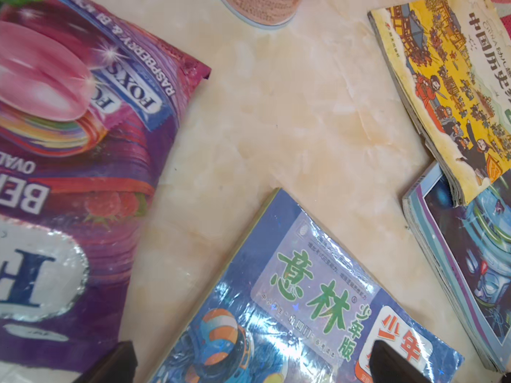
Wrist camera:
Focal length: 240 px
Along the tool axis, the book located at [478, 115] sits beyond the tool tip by 207 mm.
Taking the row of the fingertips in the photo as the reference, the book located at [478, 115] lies above it.
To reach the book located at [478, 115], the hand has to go right.
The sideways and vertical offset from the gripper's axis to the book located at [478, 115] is 236 mm right and 59 mm up.
